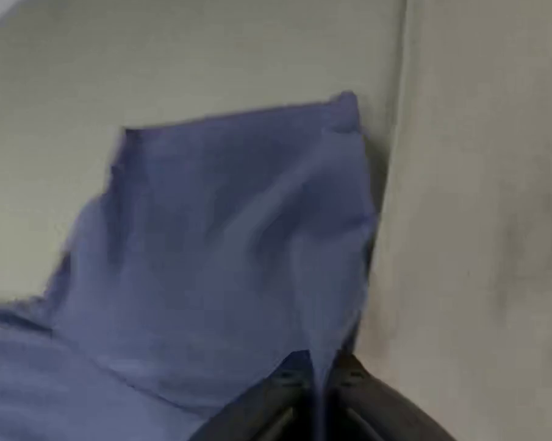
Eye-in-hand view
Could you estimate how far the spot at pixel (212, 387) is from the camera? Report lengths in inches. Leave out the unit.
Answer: 6.6
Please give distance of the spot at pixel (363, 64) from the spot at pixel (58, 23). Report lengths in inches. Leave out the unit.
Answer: 20.6
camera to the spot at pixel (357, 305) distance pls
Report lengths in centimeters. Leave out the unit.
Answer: 16.0
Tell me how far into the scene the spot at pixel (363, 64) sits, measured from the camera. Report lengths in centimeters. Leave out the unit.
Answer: 22.6
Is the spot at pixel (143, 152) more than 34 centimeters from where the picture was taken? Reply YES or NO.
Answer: NO.
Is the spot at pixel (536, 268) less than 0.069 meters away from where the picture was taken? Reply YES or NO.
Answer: NO.
